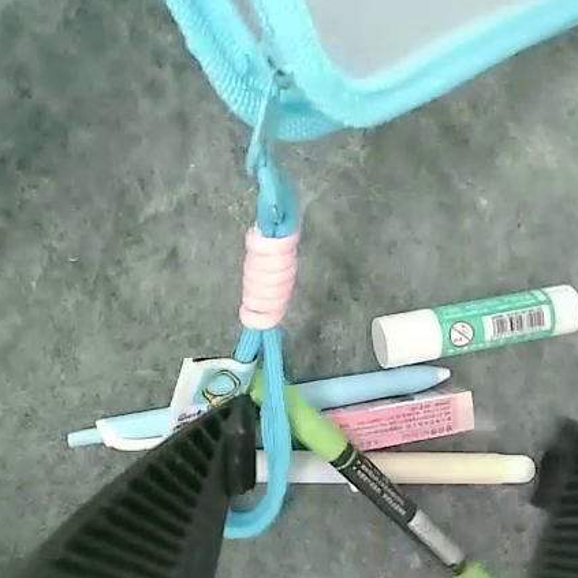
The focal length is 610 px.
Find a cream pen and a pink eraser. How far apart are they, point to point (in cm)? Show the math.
Cream pen: pixel (436, 468), depth ≈ 24.1 cm
Pink eraser: pixel (402, 420), depth ≈ 23.4 cm
Difference in the image plane ≈ 2.4 cm
Depth difference = 24.1 − 23.4 = 0.7 cm
Distance = √(difference in the image plane² + depth difference²) = √(2.4² + 0.7²) = 2.5 cm
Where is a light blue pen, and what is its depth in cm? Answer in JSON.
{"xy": [313, 394], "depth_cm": 23.3}
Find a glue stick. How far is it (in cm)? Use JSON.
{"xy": [477, 324], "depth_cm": 23.6}
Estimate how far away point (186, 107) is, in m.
0.23
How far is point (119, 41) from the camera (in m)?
0.22
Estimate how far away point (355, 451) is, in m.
0.23
